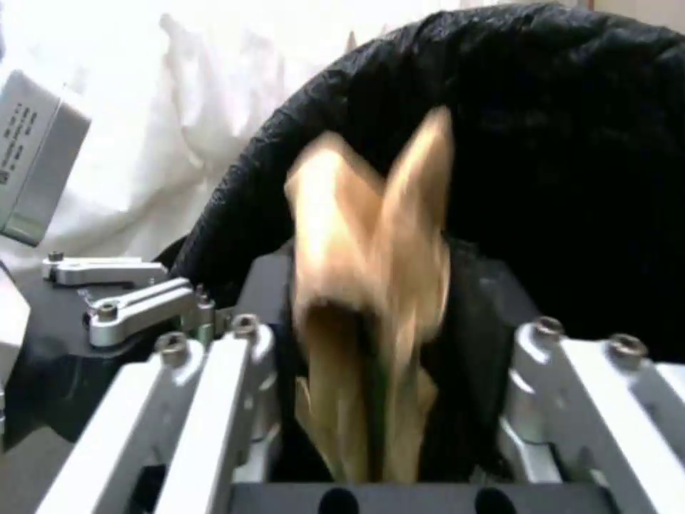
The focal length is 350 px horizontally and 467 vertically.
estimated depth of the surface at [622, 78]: 11.2 cm
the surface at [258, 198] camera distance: 16.3 cm
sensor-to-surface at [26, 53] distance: 30.9 cm
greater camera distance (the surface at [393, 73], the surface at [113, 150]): the surface at [113, 150]
